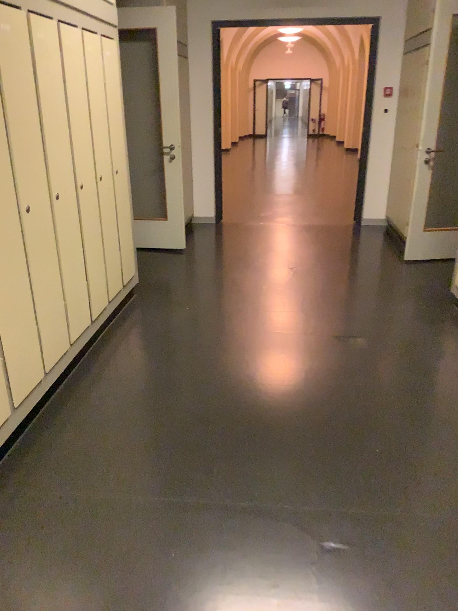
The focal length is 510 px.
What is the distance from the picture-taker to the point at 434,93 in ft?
13.8

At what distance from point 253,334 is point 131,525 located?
5.42 ft

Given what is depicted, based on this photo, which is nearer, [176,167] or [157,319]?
[157,319]

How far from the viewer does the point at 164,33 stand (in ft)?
14.6

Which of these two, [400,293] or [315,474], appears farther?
[400,293]

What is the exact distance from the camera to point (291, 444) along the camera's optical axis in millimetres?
2227

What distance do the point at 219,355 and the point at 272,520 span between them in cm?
128

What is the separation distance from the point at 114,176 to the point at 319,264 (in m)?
2.10

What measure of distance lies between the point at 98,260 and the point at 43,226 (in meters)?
0.75

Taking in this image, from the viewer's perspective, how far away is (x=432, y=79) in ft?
13.7

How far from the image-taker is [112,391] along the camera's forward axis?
8.62ft

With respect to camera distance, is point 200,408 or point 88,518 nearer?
point 88,518

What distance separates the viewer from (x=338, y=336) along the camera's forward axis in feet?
10.5

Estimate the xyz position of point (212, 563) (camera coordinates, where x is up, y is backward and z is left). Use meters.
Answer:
(-0.86, -1.64, 0.05)

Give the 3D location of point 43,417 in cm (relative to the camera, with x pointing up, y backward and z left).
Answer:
(-56, -238, 87)

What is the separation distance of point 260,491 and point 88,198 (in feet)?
6.05

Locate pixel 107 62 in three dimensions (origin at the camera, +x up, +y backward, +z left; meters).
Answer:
(1.42, -3.04, 0.72)

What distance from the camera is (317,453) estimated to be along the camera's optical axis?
85.1 inches

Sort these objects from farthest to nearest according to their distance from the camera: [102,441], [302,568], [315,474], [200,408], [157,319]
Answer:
[157,319], [200,408], [102,441], [315,474], [302,568]

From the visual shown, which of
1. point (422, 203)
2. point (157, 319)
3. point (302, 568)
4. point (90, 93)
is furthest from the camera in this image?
point (422, 203)

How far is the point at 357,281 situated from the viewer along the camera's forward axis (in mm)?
4160

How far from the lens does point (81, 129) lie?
2725mm

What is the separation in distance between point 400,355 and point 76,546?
2.04 meters
